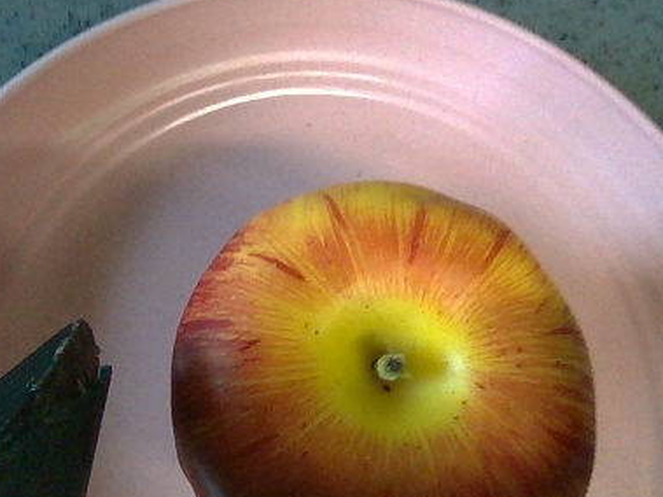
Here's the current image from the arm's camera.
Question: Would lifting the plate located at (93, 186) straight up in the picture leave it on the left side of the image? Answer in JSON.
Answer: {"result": "yes"}

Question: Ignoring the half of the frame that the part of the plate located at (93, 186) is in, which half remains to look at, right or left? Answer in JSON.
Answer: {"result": "right"}

